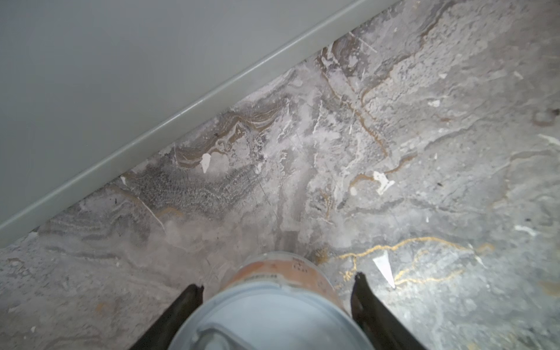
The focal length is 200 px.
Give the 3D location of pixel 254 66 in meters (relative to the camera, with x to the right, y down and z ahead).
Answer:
(-0.016, -0.062, 0.123)

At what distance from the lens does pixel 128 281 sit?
0.420 feet

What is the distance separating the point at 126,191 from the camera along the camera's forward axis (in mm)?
138

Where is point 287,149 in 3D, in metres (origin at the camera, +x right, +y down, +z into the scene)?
(0.005, -0.016, 0.135)

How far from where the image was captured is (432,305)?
0.379 feet

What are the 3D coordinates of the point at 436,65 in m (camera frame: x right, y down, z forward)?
(0.105, -0.069, 0.138)

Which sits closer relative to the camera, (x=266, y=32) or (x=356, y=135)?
(x=266, y=32)

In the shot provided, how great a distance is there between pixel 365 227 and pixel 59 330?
21.4 cm

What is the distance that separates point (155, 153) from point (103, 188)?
1.77 inches

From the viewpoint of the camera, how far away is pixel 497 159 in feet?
0.41

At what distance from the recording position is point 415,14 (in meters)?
0.14

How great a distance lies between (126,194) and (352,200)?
15.6 cm

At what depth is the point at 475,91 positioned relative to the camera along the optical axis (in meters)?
0.13

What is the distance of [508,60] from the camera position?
0.444 ft

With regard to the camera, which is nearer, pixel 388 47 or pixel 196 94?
pixel 196 94

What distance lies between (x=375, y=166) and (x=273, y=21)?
0.10 meters

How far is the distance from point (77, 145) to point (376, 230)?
175mm

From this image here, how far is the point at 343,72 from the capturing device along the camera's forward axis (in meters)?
0.14

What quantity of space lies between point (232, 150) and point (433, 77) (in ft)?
0.47

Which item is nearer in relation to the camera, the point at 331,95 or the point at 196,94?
the point at 196,94

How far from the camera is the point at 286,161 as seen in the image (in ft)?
0.44
